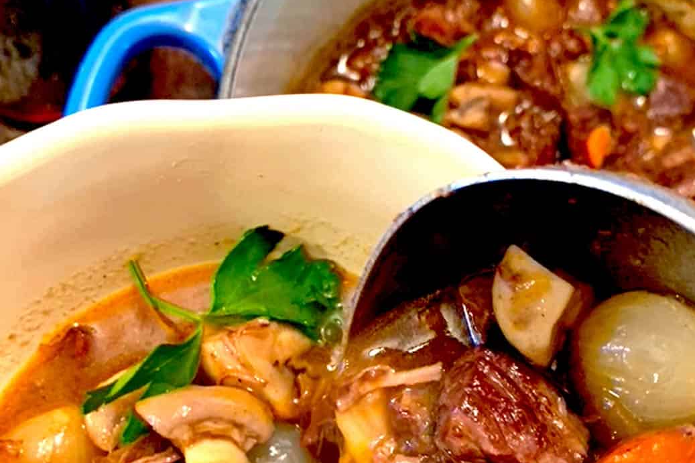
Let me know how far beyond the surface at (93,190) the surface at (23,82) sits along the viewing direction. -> 2.6 inches.
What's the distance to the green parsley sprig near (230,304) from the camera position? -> 12.5 inches.
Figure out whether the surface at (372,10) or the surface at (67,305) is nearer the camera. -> The surface at (67,305).
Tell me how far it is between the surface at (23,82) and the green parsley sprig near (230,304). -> 3.3 inches.
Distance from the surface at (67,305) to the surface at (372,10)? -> 4.2 inches.
